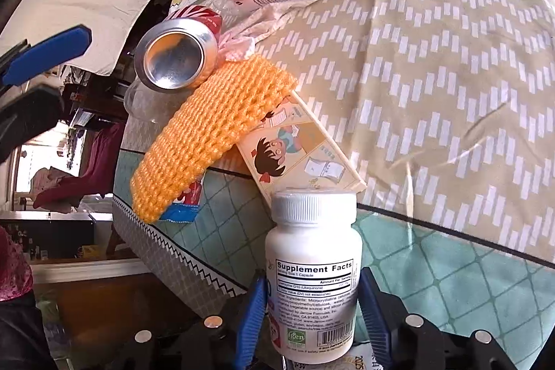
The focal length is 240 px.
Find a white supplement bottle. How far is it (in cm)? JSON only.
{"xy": [312, 246], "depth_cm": 9.7}
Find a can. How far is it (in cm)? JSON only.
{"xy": [175, 55], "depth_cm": 13.9}
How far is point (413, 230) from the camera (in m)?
0.129
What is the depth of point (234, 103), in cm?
16.0
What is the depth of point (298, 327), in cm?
10.3
